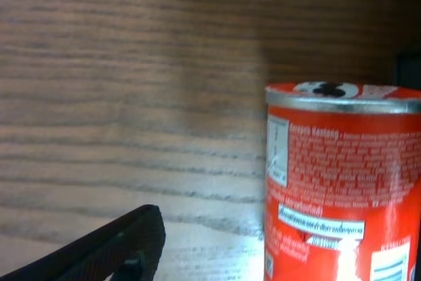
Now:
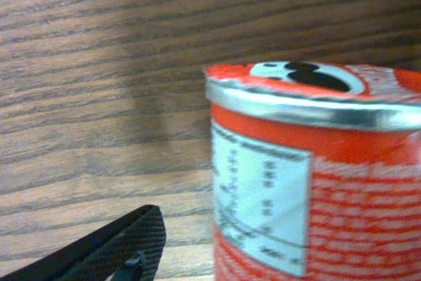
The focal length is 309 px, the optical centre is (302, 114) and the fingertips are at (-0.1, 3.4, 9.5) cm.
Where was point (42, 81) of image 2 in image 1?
[103, 46]
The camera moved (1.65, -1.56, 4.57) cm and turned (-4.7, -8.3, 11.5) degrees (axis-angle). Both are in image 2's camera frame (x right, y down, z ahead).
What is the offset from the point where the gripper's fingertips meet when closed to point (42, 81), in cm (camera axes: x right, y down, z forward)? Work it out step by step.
In image 1: (103, 46)
Lens distortion: small
With the camera's turn undone = (103, 46) rotated by (4.7, 8.3, -11.5) degrees = (148, 60)
Parallax in x = 148 - 42 = 106 px
Pixels from centre = 148 - 302 = -154 px
Depth = (focal length × move right - pixels from centre × move ahead) / parallax = (309 × 1.65 - (-154) × 4.57) / 106 = (509.85 - (-703.78)) / 106 = 1213.63 / 106 = 11.4 cm
Right of the camera ≈ -9.8 cm
Down from the camera ≈ -1.2 cm
From the fingertips = (right, down, depth) - fingertips = (-9.8, -1.2, 11.4) - (-0.1, 3.4, 9.5) = (-9.7, -4.6, 1.9) cm
Is that point where the fingertips would close? no
